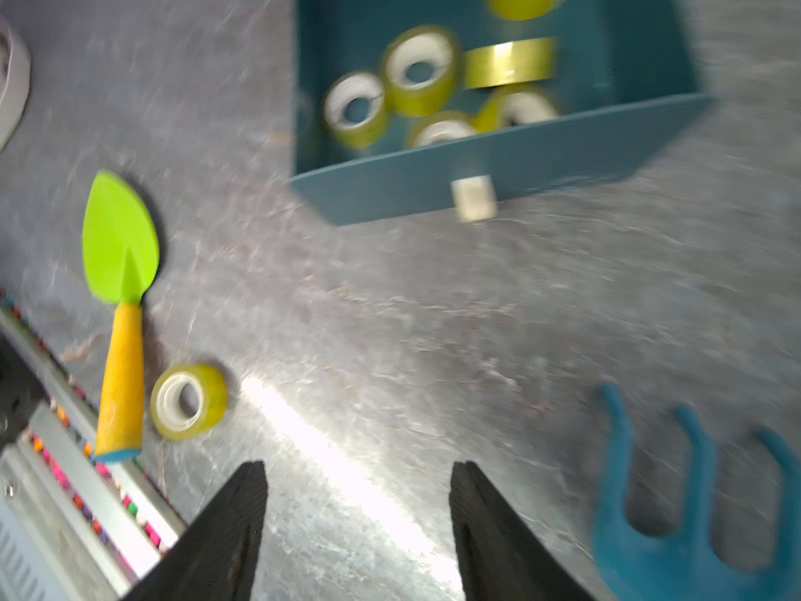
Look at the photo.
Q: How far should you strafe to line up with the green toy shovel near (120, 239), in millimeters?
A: Just about 191 millimeters left.
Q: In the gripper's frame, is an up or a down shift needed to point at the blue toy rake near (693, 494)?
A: You'd move down.
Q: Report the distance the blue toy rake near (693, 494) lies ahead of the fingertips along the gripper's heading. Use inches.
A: Something like 1.3 inches.
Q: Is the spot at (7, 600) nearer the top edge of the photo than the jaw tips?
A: No.
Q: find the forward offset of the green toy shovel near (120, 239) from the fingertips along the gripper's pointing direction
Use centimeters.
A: Approximately 19.8 centimeters.
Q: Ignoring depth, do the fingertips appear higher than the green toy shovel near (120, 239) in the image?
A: No.
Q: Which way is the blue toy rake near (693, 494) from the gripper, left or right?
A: Right.
